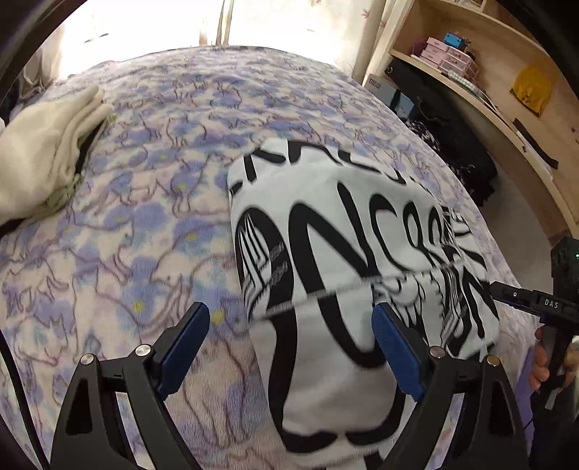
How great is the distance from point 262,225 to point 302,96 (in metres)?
0.464

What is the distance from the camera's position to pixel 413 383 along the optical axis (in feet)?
0.220

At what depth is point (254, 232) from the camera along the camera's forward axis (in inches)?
6.83

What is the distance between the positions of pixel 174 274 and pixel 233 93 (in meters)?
0.422

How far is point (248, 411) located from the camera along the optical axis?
0.138 meters

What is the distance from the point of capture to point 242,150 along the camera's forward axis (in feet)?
1.023

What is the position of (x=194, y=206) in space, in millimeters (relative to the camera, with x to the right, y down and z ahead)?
(-107, -45, 236)

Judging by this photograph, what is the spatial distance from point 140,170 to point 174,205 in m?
0.097

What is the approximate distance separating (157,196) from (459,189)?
644 mm

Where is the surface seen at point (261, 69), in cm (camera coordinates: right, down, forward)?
(-8.2, -54.7, 52.9)

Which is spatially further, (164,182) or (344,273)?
(164,182)

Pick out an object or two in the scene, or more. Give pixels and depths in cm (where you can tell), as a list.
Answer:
- flowered bed blanket (145, 217): 20.9 cm
- folded cream garment (43, 145)

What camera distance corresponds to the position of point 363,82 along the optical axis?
0.984 m

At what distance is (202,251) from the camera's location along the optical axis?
0.215m

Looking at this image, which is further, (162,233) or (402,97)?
(402,97)

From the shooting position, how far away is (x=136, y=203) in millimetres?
216

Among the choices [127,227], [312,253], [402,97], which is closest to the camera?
[312,253]

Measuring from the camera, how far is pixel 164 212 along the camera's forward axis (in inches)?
8.66
